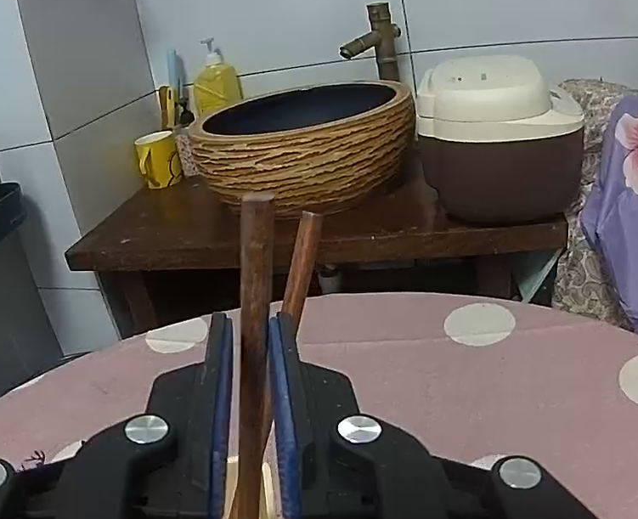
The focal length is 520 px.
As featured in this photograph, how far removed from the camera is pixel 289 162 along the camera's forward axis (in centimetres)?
71.7

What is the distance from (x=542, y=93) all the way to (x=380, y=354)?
37.8 centimetres

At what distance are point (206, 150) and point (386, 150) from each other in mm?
273

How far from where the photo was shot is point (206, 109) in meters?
1.056

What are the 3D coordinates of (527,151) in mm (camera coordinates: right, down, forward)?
(256, -123, 588)

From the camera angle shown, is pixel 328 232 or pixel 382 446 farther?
pixel 328 232

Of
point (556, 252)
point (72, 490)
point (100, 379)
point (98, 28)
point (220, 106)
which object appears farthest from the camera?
point (220, 106)

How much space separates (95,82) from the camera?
0.911 metres

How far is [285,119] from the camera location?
0.976 metres

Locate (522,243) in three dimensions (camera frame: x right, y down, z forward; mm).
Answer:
(275, -16, 670)

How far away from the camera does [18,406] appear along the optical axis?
0.463 meters

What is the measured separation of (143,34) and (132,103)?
18.2cm

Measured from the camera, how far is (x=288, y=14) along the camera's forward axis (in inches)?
39.80

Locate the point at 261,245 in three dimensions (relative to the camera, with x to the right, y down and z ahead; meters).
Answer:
(-0.015, -0.004, 0.134)

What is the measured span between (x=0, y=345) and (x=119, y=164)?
1.448 feet

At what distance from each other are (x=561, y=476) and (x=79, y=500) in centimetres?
35.7

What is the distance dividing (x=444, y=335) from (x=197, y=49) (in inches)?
34.81

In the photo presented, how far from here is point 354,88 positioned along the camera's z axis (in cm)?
94.7

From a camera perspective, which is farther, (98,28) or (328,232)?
(98,28)

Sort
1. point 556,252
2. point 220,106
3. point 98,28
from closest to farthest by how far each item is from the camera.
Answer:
1. point 556,252
2. point 98,28
3. point 220,106

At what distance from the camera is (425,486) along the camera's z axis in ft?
0.236

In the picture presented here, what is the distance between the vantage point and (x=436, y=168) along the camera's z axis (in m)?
0.666

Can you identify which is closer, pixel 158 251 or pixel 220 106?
pixel 158 251
